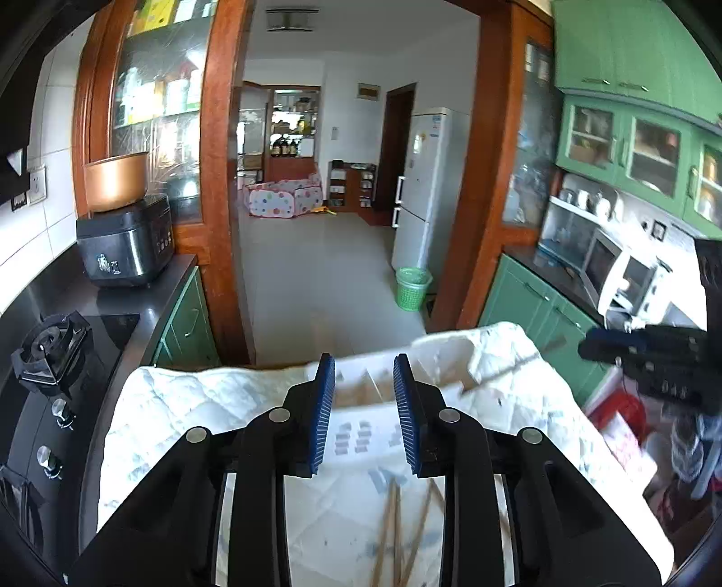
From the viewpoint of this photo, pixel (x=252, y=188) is 141.0 inches away.
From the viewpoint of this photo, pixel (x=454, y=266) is 58.1 inches away.
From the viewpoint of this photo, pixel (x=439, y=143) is 64.4 inches away.
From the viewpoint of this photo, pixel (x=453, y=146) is 65.4 inches away.
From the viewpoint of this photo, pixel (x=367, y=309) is 79.8 inches away.
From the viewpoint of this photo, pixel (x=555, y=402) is 15.4 inches away.
